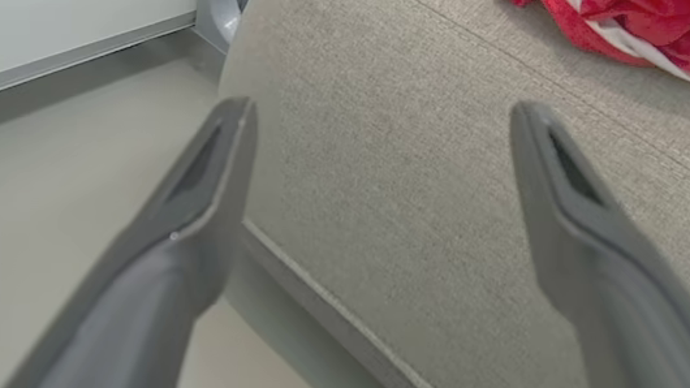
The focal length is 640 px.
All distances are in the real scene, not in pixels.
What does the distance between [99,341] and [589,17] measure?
0.284 m

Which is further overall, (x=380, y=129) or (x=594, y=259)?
(x=380, y=129)

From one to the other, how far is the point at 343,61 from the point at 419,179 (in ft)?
0.260

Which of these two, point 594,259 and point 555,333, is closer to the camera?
point 594,259

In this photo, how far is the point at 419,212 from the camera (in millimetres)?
357

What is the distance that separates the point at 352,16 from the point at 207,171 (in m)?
0.280

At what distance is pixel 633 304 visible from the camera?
0.070 meters

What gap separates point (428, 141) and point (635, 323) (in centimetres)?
27.2

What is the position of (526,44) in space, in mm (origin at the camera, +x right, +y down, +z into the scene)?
(95, -77, 320)

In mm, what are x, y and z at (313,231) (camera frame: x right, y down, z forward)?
(-20, 23, 424)

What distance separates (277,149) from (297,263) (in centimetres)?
8.7

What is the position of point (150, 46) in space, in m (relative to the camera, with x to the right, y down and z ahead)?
(-0.232, -0.177, 0.750)

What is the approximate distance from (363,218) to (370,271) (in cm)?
3.7

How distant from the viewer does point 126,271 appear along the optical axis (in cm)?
7.7

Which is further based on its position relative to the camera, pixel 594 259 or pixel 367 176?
pixel 367 176

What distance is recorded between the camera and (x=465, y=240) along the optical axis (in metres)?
0.344

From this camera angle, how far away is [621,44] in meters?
0.296

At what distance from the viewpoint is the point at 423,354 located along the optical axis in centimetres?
40.8

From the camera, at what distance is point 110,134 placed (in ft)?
2.111

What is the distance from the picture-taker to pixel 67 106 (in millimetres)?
655

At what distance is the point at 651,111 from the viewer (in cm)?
29.9
